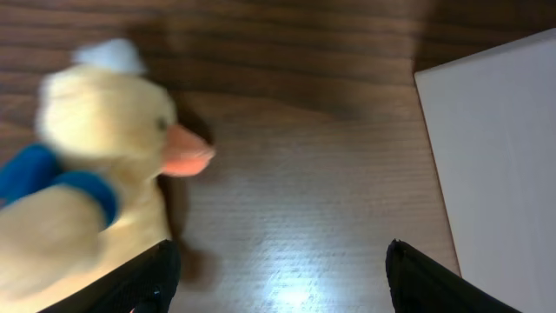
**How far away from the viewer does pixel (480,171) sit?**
12.9 cm

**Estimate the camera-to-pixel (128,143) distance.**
10.4 cm

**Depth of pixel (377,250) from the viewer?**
17.1 cm

